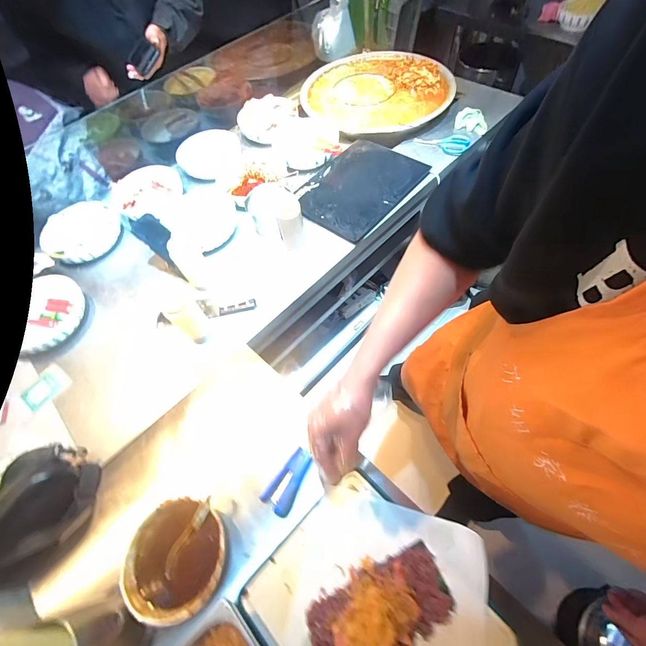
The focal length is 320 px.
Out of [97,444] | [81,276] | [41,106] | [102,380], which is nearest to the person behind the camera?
[97,444]

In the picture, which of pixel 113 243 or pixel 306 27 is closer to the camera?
pixel 113 243

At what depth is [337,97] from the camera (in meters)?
1.260

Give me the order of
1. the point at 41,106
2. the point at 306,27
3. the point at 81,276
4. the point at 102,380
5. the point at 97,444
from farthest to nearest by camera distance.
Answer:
1. the point at 306,27
2. the point at 41,106
3. the point at 81,276
4. the point at 102,380
5. the point at 97,444

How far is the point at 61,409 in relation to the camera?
0.745m

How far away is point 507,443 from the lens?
349mm

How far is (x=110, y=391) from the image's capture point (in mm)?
812

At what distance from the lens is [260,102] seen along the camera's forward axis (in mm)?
1206

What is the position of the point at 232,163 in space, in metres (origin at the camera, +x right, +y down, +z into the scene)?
(-0.326, -0.574, 1.140)

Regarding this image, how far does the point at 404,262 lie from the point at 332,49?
1.520 meters

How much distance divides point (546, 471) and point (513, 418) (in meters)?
0.051

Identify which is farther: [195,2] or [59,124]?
[59,124]

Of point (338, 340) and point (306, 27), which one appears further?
point (306, 27)

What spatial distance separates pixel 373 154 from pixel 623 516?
1119mm

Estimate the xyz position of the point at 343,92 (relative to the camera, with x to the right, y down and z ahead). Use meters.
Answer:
(0.083, -0.921, 1.271)

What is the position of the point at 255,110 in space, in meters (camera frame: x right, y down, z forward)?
(-0.253, -0.794, 1.187)

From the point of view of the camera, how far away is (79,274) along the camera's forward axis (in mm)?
939

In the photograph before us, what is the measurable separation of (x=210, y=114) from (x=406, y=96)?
30.75 inches

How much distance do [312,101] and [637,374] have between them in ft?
4.629

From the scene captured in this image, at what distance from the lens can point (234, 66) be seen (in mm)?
1473

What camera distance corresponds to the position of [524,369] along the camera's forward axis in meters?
0.299

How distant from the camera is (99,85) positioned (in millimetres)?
961

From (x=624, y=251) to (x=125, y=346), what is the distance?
3.293 feet
